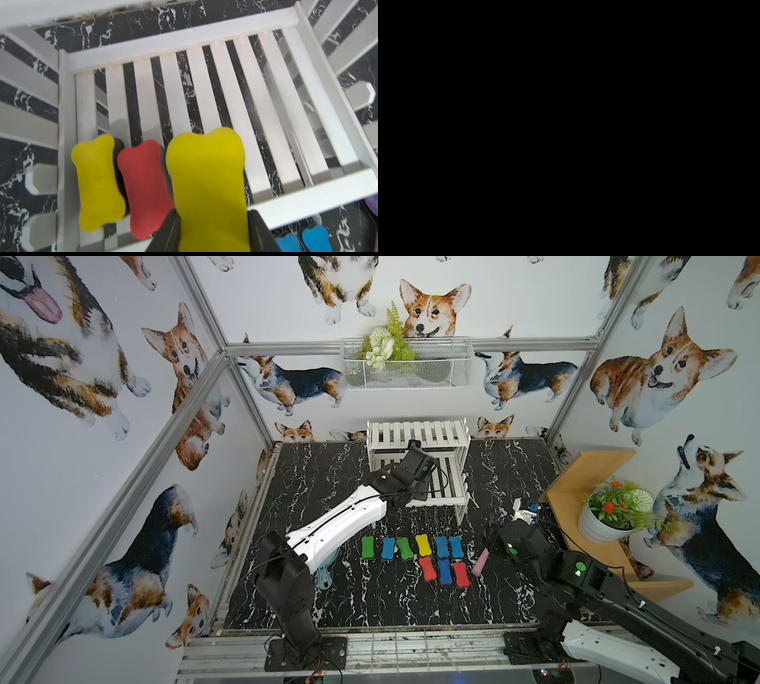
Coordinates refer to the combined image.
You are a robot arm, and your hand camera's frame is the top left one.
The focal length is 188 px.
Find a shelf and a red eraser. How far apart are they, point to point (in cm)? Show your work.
Shelf: pixel (227, 80), depth ≈ 21.1 cm
Red eraser: pixel (144, 190), depth ≈ 15.3 cm
Difference across the image ≈ 11.8 cm
Depth difference = 21.1 − 15.3 = 5.8 cm
Total distance = √(difference across the image² + depth difference²) = √(11.8² + 5.8²) = 13.1 cm
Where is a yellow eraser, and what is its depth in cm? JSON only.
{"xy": [212, 182], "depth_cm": 8.5}
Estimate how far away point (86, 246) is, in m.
0.155
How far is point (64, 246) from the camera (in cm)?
14.5
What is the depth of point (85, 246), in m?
0.155
